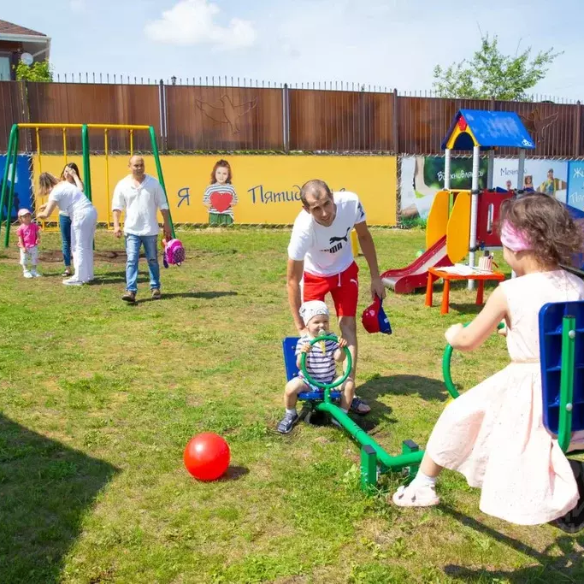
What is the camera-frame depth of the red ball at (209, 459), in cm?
411.7
